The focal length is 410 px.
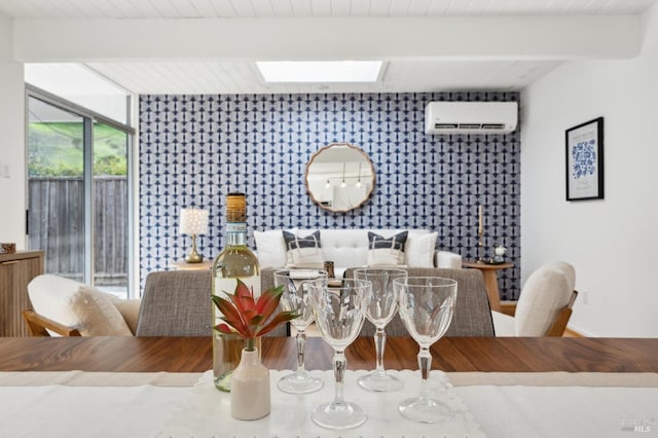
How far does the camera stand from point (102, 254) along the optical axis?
14.7 feet

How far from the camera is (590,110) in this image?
11.9 feet

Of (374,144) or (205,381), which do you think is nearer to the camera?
(205,381)

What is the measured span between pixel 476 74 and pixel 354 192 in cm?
186

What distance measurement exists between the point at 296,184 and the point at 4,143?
2.85 m

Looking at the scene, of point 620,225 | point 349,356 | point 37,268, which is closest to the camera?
point 349,356

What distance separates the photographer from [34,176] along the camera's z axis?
3.39m

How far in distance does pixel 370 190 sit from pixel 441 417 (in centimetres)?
453

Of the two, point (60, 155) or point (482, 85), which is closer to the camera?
point (60, 155)

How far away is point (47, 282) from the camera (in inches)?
63.8

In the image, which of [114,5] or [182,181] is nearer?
[114,5]

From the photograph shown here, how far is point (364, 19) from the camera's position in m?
3.14

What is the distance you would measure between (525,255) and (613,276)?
1.56 metres

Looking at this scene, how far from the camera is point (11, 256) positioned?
2486mm

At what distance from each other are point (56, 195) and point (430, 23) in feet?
11.4

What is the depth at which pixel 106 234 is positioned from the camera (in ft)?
14.9

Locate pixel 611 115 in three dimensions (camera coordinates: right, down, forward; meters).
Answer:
(2.29, -0.84, 3.35)

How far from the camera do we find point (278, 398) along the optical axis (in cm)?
59

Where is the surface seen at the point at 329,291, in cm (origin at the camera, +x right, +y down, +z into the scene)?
(0, 10, 57)

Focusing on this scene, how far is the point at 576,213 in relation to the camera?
3.84 m

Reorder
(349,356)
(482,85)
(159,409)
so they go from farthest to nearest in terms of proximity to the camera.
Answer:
1. (482,85)
2. (349,356)
3. (159,409)

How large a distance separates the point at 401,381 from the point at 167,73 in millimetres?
4373

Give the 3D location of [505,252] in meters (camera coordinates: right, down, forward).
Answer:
(2.03, 0.38, 4.73)
